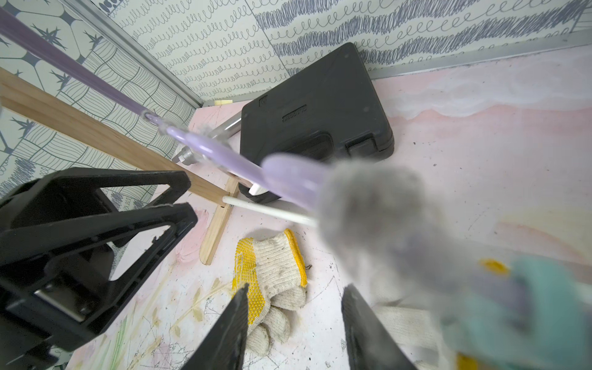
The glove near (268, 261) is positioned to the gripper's left.
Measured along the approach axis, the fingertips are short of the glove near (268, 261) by 15 centimeters.
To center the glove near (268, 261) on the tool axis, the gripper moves 4 centimeters to the left and 14 centimeters down.
